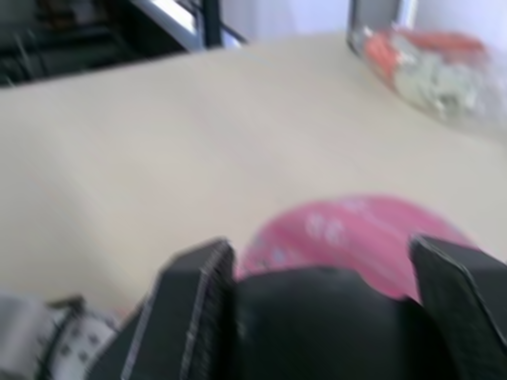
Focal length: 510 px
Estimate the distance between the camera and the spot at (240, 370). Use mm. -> 69 millimeters
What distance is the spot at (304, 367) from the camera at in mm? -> 69 millimeters
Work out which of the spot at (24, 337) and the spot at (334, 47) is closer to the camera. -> the spot at (24, 337)
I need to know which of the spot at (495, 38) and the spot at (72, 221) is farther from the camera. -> the spot at (495, 38)
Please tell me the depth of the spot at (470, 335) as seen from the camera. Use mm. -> 67 millimeters
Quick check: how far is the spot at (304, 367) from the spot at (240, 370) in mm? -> 9 millimeters
